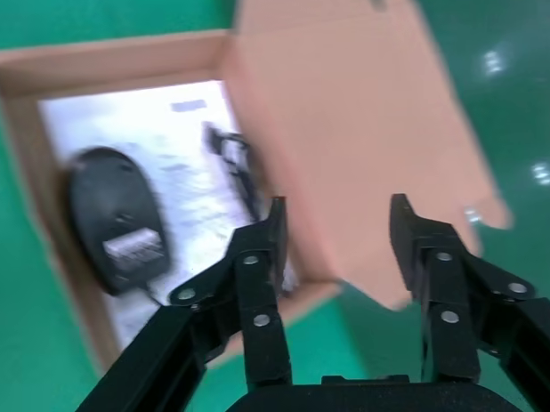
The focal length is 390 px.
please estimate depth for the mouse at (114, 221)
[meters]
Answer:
Roughly 0.273 meters.
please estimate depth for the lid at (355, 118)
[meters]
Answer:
Roughly 0.368 meters.
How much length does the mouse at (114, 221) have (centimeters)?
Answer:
It measures roughly 10.6 centimeters.
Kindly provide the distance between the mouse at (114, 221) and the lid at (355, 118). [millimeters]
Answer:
Around 223 millimeters, point to point.
